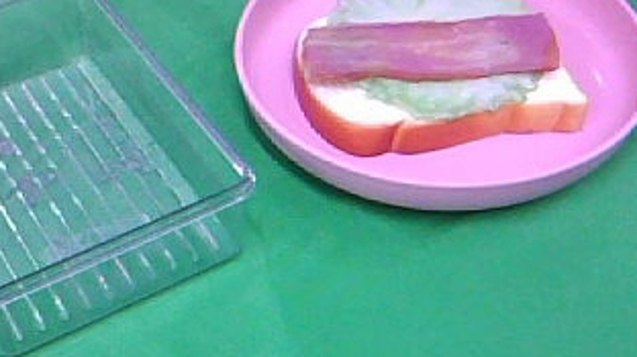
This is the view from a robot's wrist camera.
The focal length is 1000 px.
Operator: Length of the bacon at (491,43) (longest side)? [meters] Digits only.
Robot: 0.13
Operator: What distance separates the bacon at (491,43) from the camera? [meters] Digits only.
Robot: 0.51
